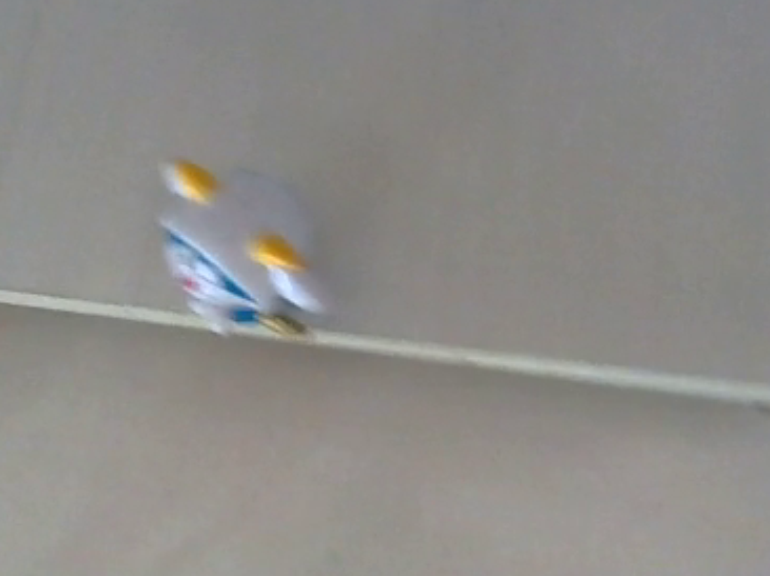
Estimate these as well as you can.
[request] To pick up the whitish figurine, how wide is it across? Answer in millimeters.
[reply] 29 millimeters
